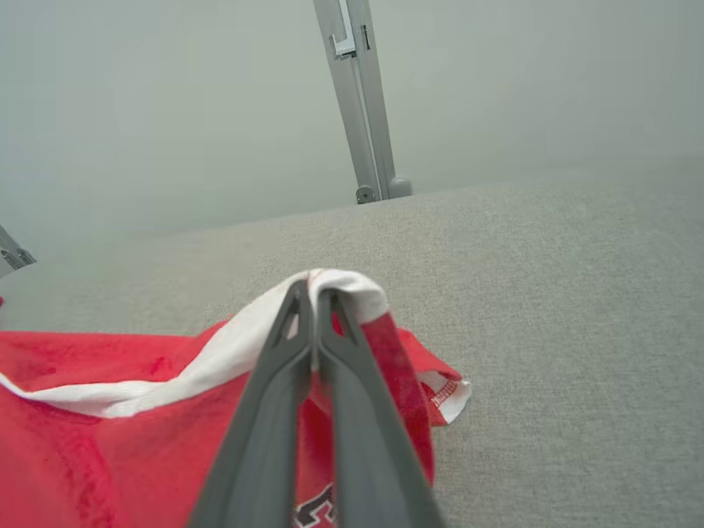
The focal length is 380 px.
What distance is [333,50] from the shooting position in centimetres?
59.9

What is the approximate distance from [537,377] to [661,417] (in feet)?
0.202

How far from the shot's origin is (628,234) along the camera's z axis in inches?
13.05

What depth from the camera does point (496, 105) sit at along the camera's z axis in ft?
2.115

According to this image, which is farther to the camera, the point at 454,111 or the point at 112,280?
the point at 454,111

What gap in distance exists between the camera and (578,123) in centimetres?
65.3

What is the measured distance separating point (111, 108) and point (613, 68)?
857 millimetres

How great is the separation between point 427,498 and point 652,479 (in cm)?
21.6

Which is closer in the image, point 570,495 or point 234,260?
point 570,495

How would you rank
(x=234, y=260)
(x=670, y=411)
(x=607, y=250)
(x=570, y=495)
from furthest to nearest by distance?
(x=234, y=260), (x=607, y=250), (x=670, y=411), (x=570, y=495)

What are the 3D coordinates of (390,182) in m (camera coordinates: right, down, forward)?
(0.073, -0.159, 0.753)

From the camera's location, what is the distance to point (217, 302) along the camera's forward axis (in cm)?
35.7

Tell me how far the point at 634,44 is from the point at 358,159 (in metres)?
0.433

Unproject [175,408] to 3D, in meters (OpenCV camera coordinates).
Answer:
(-0.068, 0.056, 0.140)

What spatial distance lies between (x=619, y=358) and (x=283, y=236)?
316 millimetres

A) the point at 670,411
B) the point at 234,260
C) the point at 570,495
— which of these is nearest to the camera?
the point at 570,495

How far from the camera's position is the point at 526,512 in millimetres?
200

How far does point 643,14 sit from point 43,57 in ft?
3.215

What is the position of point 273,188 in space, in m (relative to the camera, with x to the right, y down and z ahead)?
(-0.161, -0.156, 0.767)

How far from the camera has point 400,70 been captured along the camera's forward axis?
2.027ft

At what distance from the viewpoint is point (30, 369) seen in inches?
7.11

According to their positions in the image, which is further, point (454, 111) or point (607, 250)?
point (454, 111)

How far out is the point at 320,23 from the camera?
57.3 centimetres
